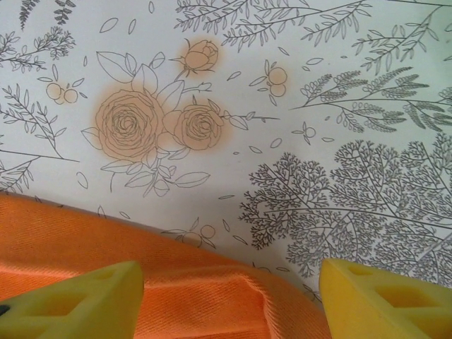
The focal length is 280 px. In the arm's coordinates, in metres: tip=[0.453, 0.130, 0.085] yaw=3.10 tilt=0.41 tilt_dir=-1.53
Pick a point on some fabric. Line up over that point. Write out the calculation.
Fabric: pixel (203, 294)
Going straight down, the gripper lands at: (234, 226)
Error right in the image ≈ -0.016 m
Error up in the image ≈ -0.028 m
Image right, in the arm's axes = (cos(yaw), sin(yaw)) = (cos(3.10), sin(3.10)) = (-0.999, 0.042)
Image up, in the arm's axes = (-sin(yaw), cos(yaw)) = (-0.042, -0.999)
Move = error right × image right + error up × image up = -0.016 × (-0.999, 0.042) + (-0.028) × (-0.042, -0.999) = (0.017, 0.027) m
Target = tip + move = (0.453, 0.130) + (0.017, 0.027) = (0.470, 0.157) m
Length of the move = √(0.017² + 0.027²) = 0.032 m
Lined up already (within 0.02 m)? 0.032 ≥ 0.02, so no
